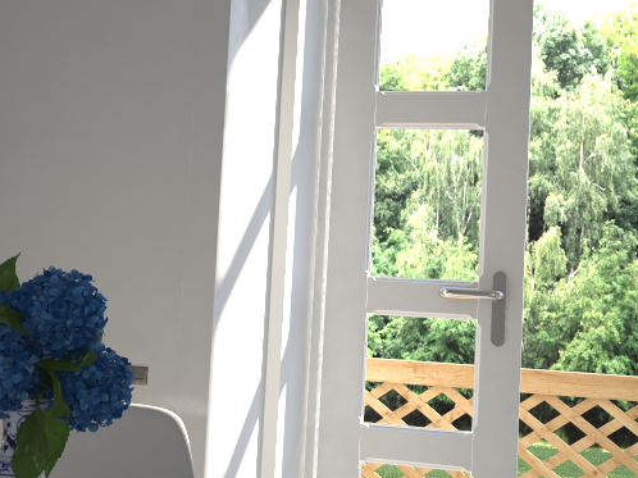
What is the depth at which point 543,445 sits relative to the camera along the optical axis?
12.0 m

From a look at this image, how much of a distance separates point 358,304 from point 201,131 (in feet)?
3.11

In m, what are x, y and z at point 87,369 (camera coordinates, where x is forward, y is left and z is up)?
(1.29, 0.27, -0.15)

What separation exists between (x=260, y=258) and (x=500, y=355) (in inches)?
31.0

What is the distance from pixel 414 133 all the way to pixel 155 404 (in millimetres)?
9809

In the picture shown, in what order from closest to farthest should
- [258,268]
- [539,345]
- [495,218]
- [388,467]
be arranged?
[258,268] → [495,218] → [388,467] → [539,345]

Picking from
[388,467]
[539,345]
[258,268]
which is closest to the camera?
[258,268]

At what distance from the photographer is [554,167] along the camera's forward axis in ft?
39.9

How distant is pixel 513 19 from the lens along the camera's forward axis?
3423 millimetres

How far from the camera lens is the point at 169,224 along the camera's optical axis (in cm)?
274

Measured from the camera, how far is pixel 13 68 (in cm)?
286

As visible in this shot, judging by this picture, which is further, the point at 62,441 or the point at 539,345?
the point at 539,345

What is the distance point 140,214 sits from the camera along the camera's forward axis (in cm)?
276

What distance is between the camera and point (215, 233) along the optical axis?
271 cm

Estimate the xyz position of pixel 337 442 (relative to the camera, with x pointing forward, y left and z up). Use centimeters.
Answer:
(345, -5, -61)

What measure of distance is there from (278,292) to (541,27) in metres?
9.72

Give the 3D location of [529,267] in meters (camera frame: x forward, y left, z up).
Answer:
(12.13, -2.19, -0.29)

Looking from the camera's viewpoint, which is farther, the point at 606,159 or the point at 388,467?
the point at 606,159

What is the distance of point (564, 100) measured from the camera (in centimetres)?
1219

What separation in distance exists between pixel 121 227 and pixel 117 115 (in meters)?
0.28

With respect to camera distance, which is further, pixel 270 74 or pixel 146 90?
pixel 270 74

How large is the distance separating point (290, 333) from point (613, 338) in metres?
9.22

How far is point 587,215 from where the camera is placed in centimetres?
1206
